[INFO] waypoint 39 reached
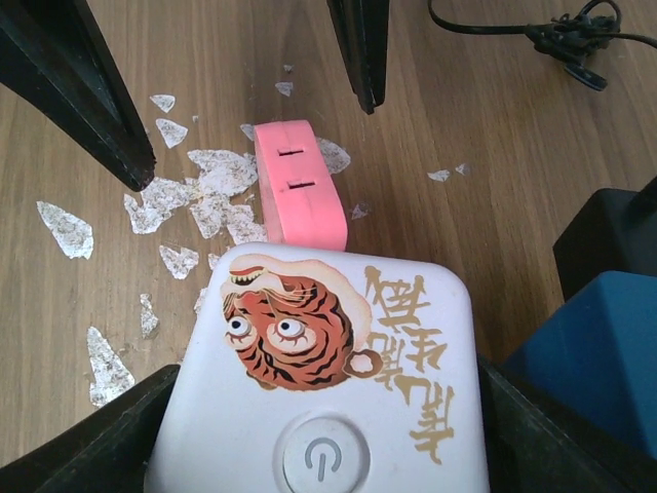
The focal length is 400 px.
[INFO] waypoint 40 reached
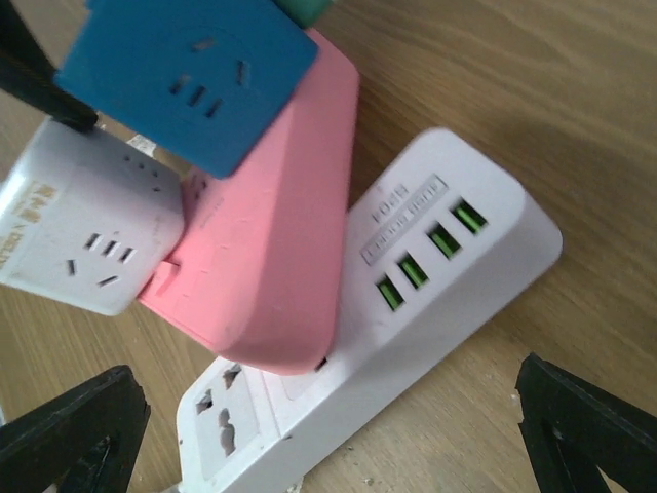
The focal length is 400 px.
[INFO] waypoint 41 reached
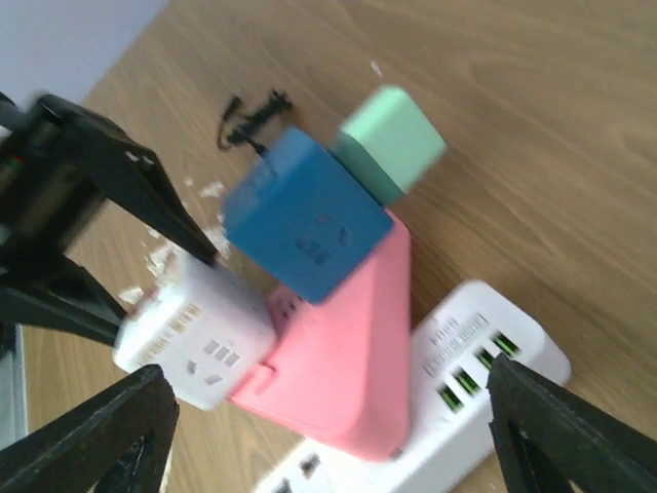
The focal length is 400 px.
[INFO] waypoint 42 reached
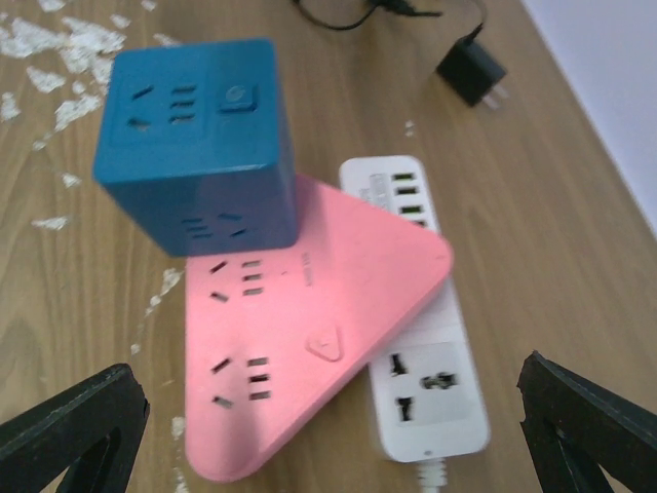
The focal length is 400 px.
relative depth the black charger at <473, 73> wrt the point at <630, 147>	-8.4 cm
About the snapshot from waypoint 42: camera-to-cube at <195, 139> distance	12.6 cm
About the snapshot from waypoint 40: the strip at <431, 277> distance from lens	11.1 cm
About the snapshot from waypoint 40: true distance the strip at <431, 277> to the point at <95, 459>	8.8 cm
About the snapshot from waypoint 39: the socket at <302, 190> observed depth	10.5 cm
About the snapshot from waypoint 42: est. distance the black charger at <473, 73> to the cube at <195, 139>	29.4 cm
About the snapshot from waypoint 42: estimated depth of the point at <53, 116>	20.9 cm
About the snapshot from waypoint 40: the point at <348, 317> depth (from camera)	12.6 cm
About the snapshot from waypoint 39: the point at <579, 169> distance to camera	17.8 cm
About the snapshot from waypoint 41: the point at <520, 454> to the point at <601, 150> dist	19.1 cm
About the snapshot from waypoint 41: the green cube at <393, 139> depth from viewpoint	18.7 cm
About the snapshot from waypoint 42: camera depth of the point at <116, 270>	18.8 cm
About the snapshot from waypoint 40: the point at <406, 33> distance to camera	17.1 cm
